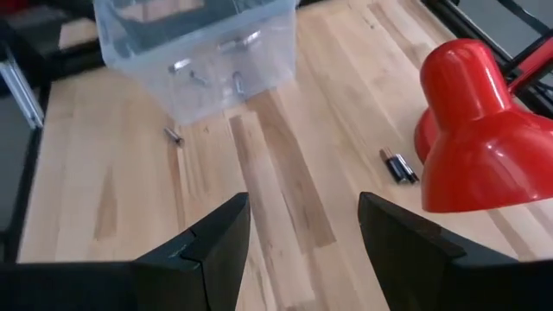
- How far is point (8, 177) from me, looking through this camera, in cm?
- Around 43.9 centimeters.
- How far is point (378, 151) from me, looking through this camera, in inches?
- Around 15.1 inches.
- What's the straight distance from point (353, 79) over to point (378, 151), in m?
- Around 0.136 meters.
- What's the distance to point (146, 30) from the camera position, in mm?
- Around 508 millimeters.
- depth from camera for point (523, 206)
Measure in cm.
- Around 32.5 centimeters.
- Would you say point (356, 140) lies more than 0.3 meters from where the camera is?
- Yes.
